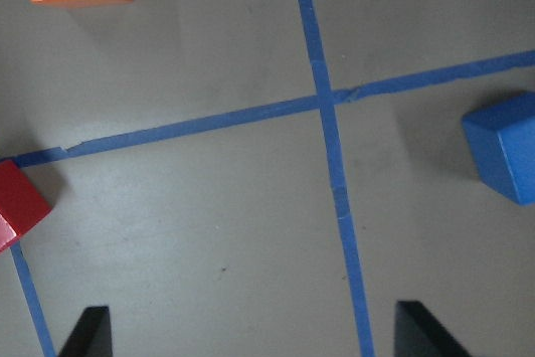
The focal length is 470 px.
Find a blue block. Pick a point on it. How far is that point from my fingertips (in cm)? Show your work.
Where the fingertips would meet: at (249, 313), depth ≈ 16.0 cm
Blue block: at (500, 130), depth ≈ 26.5 cm
Forward = object depth - fingertip depth = 26.5 - 16.0 = 10.5 cm
Right of the fingertips ≈ 15.0 cm
Down from the fingertips ≈ -6.6 cm
Total distance = sqrt(forward^2 + right^2 + down^2) = sqrt(10.5^2 + 15.0^2 + (-6.6)^2) = 19.5 cm
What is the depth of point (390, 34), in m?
0.30
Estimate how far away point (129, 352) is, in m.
0.37
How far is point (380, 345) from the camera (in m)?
0.35
